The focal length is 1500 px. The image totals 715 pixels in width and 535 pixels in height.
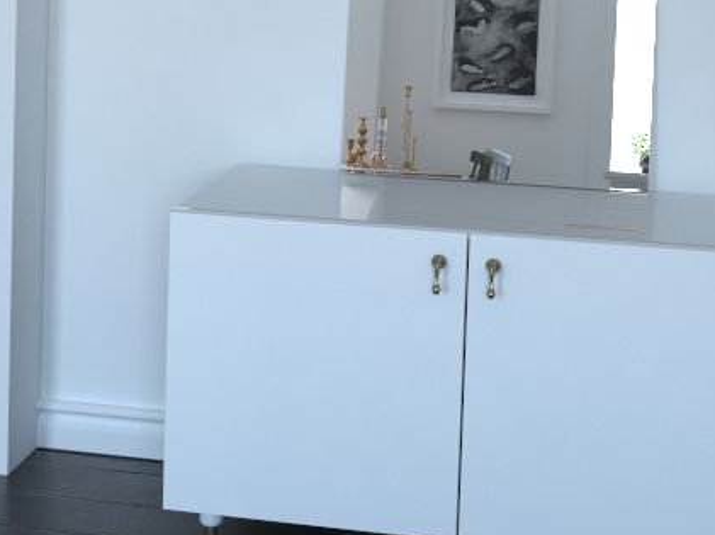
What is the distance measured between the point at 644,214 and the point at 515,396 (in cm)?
576

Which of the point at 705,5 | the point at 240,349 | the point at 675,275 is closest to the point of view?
the point at 675,275

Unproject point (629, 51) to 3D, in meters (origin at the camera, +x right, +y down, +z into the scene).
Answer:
(0.61, -0.48, 3.32)

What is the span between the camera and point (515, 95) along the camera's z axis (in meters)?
3.38

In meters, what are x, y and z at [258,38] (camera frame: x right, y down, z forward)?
(-0.23, -0.53, 3.49)

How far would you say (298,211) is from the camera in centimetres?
738

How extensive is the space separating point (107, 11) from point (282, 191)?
3.89 meters

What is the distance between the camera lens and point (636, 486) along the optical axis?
118 inches

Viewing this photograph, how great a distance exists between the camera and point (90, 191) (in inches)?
144

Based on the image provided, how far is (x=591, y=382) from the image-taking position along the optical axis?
2.96 metres

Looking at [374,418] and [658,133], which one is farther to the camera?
[658,133]

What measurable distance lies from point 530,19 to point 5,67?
3.96 ft

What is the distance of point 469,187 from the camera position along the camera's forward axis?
8177 mm

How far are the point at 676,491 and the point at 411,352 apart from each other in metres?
0.56

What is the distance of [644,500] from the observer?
300 cm

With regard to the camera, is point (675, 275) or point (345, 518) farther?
point (345, 518)

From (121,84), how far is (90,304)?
0.55m

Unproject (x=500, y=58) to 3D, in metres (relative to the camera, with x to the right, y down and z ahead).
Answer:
(0.32, -0.47, 3.38)

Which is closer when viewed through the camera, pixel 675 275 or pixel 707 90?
pixel 675 275

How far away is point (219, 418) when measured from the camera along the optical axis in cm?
312

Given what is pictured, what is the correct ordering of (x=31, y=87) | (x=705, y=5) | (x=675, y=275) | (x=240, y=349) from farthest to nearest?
(x=31, y=87), (x=705, y=5), (x=240, y=349), (x=675, y=275)

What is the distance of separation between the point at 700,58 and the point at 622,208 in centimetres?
528

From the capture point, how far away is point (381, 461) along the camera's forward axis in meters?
3.08
